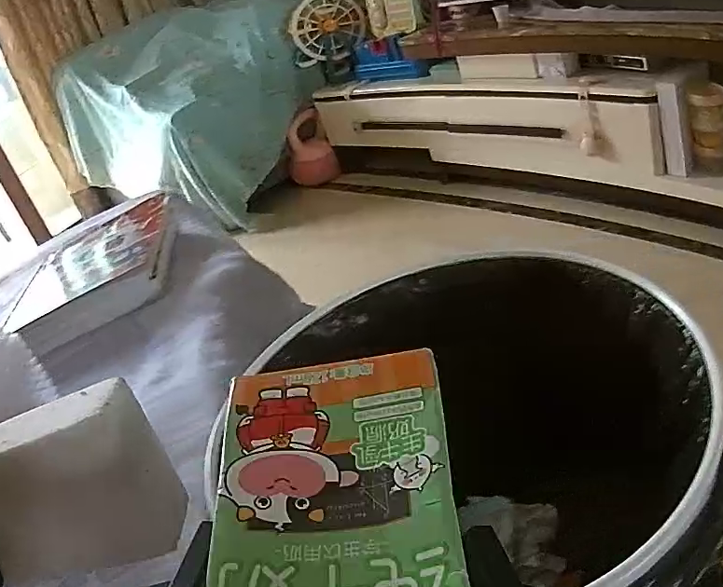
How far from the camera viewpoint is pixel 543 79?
3.980 ft

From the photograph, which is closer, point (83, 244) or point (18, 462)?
point (18, 462)

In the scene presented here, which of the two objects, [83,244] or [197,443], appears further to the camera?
[83,244]

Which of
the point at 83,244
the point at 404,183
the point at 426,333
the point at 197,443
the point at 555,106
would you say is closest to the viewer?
the point at 197,443

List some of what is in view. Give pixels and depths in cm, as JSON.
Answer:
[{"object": "trash bin", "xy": [702, 496], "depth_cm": 13.2}, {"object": "green milk carton", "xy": [344, 542], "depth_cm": 9.2}]

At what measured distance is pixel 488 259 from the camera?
0.269m

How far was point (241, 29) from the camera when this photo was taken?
172.0 centimetres

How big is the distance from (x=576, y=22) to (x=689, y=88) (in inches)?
11.47

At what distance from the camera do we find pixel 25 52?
187.3 cm

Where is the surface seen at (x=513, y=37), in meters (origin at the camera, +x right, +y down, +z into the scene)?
(0.340, -0.590, 1.190)

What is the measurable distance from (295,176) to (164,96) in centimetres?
49.3

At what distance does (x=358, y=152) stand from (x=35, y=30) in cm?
142.8

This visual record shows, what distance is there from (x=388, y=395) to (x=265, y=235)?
5.185 ft

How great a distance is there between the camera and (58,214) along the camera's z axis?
2288mm

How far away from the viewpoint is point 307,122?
5.843 ft

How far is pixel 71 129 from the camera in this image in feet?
6.484

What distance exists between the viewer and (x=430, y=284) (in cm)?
27.8

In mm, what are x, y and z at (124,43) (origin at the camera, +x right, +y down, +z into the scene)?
(-878, -994, 1937)
